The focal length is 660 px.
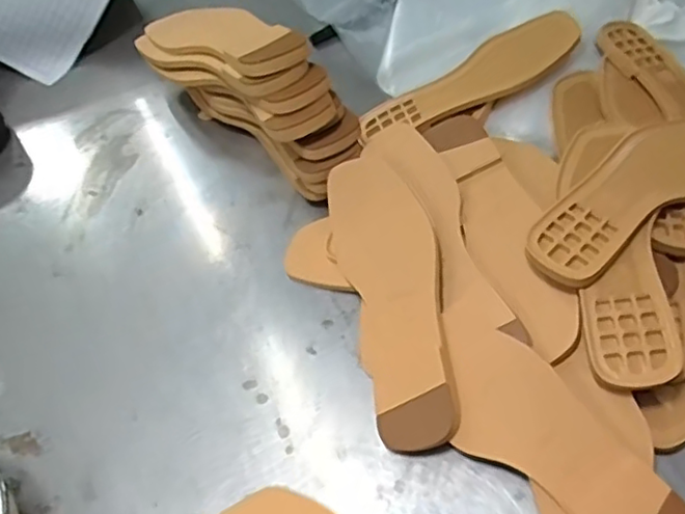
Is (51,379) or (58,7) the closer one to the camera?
(51,379)

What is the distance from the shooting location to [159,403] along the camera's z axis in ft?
1.764

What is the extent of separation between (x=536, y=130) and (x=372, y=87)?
18.7 cm

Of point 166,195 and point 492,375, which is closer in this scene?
point 492,375

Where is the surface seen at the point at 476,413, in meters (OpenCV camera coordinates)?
(0.096, 0.111, 0.473)

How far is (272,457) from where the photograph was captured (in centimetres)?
50.6

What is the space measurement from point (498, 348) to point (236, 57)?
0.324 metres

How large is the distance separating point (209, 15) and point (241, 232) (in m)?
0.238

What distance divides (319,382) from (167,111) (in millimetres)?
346

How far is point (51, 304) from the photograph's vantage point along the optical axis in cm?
59.9

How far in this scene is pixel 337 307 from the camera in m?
0.566

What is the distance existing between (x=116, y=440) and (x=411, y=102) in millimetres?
385

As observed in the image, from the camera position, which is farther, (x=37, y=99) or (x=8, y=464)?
(x=37, y=99)

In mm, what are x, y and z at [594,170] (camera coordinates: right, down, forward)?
(207, -71, 525)

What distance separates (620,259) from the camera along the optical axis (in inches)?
19.25

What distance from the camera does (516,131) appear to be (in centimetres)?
60.1

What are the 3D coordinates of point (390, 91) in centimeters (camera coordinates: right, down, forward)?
(5.1, -17.2, 68.2)

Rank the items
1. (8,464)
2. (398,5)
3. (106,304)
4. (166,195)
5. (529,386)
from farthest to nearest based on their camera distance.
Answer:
(398,5)
(166,195)
(106,304)
(8,464)
(529,386)

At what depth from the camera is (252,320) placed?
22.38 inches

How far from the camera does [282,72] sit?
564 mm

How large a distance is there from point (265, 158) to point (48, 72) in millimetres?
281

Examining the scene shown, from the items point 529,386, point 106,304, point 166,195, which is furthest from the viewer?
point 166,195

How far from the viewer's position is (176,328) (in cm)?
57.1
